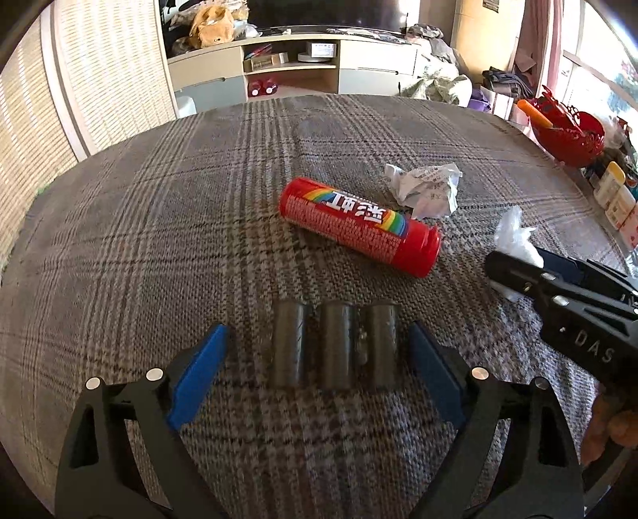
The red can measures 2.7 cm across.
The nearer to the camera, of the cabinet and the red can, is the red can.
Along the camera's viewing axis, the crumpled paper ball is 14.0 cm out.
